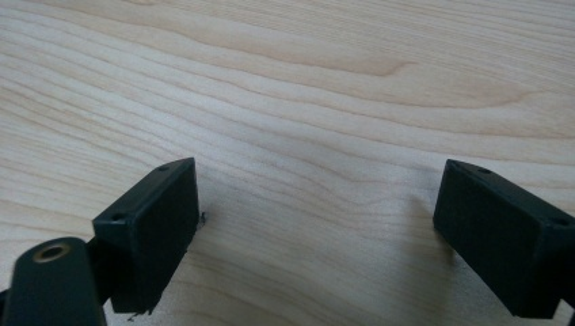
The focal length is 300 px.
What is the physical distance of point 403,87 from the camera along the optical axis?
0.127 metres

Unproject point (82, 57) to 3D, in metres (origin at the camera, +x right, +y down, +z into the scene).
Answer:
(-0.097, -0.049, 0.138)

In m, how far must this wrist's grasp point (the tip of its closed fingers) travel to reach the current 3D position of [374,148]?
0.028

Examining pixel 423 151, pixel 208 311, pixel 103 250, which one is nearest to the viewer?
pixel 103 250

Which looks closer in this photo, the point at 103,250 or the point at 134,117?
the point at 103,250

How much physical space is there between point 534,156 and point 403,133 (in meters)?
0.049

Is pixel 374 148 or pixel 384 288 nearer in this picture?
pixel 384 288

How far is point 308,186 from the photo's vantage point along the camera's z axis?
0.350 ft

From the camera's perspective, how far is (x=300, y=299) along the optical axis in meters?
0.090

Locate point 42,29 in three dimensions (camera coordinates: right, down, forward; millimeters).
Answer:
(-123, -67, 148)

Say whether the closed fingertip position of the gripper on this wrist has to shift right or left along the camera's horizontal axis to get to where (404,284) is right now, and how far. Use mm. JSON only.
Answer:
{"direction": "right", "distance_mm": 28}

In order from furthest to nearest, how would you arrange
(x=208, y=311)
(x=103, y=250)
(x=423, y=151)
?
(x=423, y=151) → (x=208, y=311) → (x=103, y=250)

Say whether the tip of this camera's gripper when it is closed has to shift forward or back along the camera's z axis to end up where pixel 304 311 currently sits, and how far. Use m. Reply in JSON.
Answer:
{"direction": "back", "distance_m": 0.024}

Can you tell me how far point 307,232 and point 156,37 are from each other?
0.392ft

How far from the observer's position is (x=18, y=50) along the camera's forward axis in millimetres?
140

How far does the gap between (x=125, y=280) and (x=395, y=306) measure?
0.074 meters

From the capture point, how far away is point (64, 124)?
12.0 cm

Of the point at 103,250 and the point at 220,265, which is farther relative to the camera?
the point at 220,265

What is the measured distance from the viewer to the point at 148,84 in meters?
0.130

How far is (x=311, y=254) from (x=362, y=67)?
8.6 centimetres

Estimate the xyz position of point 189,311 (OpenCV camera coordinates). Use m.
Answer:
(-0.030, 0.045, 0.088)

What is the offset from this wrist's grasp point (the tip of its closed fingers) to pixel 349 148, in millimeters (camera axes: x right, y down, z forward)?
(15, -12, 1)

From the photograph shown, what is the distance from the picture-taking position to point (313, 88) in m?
0.128

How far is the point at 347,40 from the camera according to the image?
141 millimetres

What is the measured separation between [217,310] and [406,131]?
9.4 centimetres

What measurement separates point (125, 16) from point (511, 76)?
188mm

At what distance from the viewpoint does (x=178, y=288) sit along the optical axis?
9.1 centimetres
